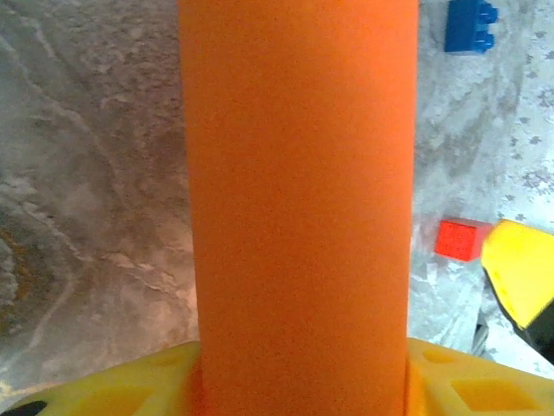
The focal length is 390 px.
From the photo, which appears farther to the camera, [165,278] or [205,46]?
[165,278]

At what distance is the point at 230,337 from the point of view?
0.207ft

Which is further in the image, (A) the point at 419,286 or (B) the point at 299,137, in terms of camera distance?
(A) the point at 419,286

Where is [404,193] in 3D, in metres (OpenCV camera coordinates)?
(0.020, -0.002, 0.061)

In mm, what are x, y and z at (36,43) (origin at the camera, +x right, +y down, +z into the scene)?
(-54, -37, 89)

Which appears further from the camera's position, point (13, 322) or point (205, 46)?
point (13, 322)

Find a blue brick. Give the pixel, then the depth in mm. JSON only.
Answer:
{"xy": [470, 24], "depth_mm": 246}

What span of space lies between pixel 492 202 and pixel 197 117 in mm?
492

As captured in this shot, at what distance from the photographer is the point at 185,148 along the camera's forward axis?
0.123 m

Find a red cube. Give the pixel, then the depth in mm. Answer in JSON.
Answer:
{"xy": [460, 240], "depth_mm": 315}

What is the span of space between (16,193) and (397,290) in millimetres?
86

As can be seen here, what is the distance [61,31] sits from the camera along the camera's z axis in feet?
0.302

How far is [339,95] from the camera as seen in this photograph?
0.173 feet

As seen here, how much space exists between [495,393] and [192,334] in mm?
102

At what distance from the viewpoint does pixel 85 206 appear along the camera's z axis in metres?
0.104

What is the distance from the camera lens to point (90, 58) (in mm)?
98

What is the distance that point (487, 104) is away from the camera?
0.368m

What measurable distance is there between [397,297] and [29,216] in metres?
0.086

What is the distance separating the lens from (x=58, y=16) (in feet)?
0.299
